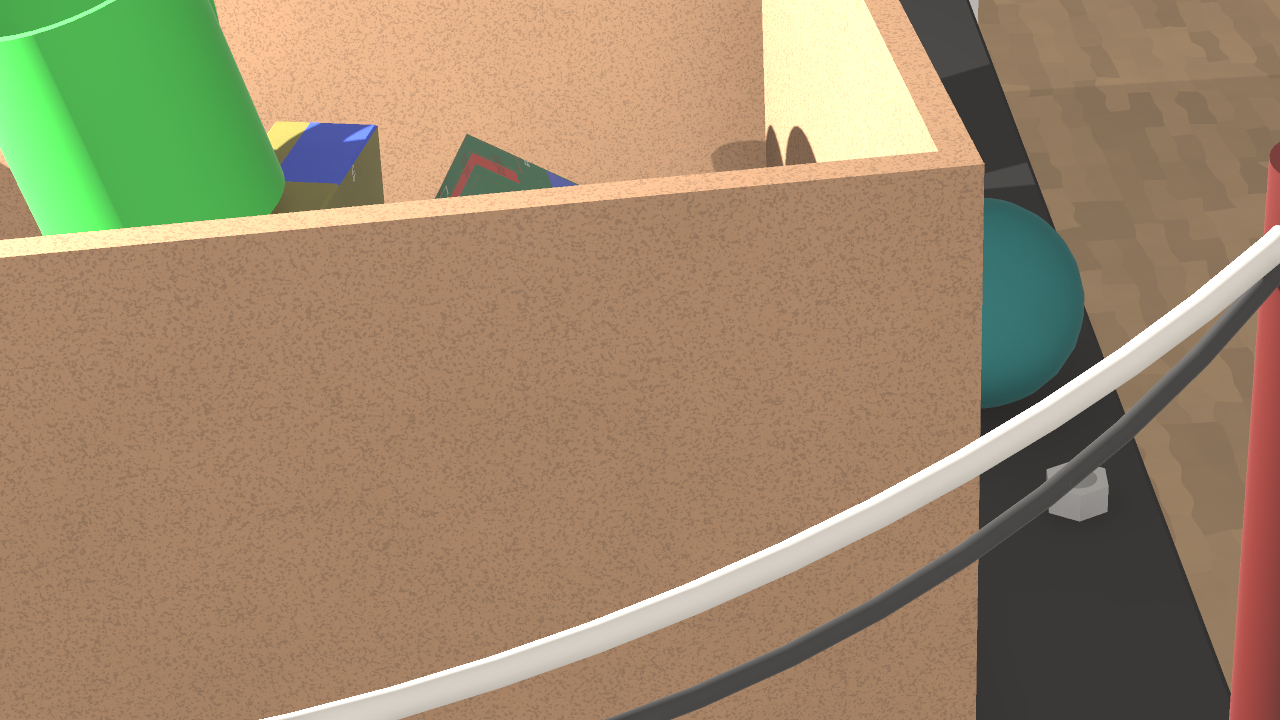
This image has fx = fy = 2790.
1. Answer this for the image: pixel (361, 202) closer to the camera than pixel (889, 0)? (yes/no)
No
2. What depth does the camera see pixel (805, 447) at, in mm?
Approximately 685 mm
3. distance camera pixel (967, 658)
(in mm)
Approximately 723 mm
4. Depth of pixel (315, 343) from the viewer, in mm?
Approximately 655 mm
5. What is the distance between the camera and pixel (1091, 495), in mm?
Approximately 914 mm
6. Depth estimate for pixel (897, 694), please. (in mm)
Approximately 726 mm
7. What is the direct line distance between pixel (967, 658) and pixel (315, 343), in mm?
Approximately 192 mm
